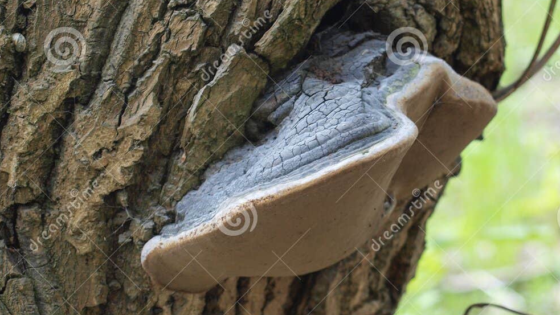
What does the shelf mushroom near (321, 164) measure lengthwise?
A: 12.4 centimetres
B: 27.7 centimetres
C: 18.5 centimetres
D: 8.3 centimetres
C
